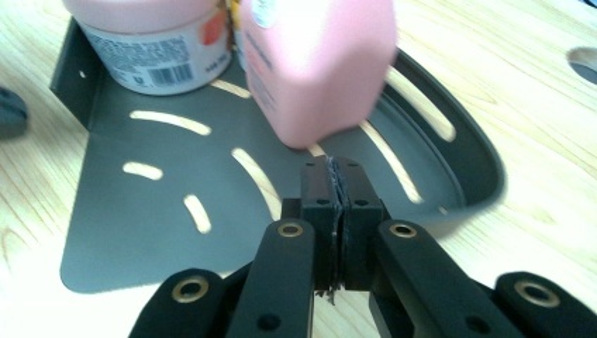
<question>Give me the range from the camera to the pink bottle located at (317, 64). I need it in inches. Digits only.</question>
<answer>5.2</answer>
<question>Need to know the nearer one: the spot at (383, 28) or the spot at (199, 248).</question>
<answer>spot at (383, 28)</answer>
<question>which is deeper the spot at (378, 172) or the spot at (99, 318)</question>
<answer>spot at (378, 172)</answer>
